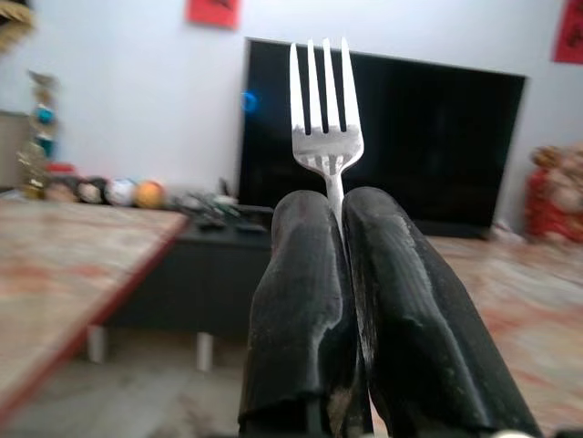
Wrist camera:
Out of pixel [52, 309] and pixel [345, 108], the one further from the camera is pixel [52, 309].
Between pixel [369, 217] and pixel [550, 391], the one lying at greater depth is pixel [550, 391].
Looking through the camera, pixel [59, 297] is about 40.9 centimeters away.
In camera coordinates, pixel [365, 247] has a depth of 7.0 centimeters.
